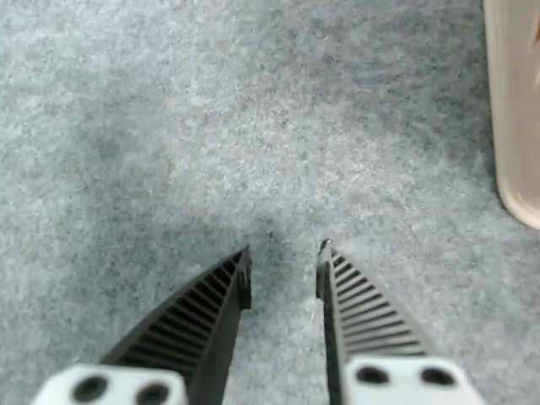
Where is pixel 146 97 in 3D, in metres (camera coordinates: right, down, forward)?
(-0.060, -0.051, 0.186)

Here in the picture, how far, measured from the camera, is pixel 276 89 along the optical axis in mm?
173

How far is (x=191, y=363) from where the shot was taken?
8.3 centimetres

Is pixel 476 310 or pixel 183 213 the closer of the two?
pixel 476 310

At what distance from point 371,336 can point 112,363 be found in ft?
0.179

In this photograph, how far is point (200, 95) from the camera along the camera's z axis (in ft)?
0.591

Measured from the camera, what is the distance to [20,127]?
0.198 m

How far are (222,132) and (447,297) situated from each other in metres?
0.114

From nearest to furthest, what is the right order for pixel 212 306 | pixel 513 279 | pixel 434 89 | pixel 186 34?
1. pixel 212 306
2. pixel 513 279
3. pixel 434 89
4. pixel 186 34

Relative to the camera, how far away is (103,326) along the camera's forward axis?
0.163 metres

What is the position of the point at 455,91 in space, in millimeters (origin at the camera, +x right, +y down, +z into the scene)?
(76, -45, 156)

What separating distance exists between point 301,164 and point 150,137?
0.241 ft

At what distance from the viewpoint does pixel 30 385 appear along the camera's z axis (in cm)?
16.3

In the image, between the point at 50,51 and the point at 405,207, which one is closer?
the point at 405,207

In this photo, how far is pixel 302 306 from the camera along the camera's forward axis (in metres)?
0.148

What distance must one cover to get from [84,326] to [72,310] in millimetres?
10

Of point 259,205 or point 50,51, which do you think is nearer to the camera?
point 259,205

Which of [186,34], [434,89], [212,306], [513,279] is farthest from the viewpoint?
[186,34]

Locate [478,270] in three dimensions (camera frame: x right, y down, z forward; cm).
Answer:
(7.6, 2.4, 13.9)

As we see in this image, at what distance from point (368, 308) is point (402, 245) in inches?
2.38

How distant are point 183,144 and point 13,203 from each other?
9.1cm

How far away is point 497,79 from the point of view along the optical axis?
0.148 m

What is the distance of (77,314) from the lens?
0.167m
